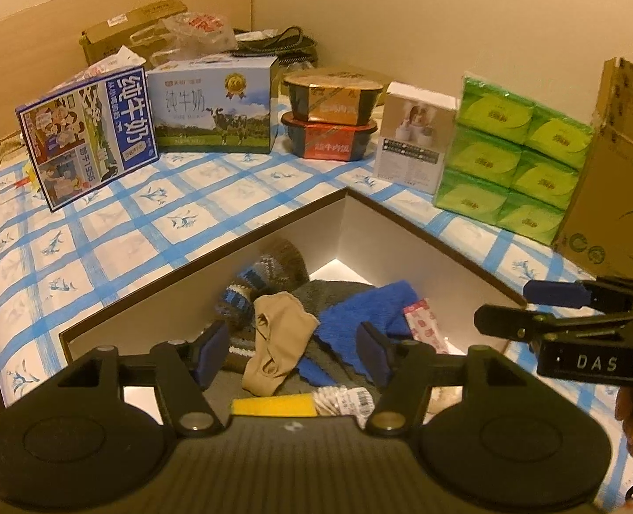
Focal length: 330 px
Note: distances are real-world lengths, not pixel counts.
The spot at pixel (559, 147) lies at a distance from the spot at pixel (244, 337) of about fifty-eight centimetres.
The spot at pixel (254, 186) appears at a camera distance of fifty-nine centimetres.
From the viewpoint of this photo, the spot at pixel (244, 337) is thirty-two centimetres away.
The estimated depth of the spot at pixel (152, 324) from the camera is twenty-seven centimetres.
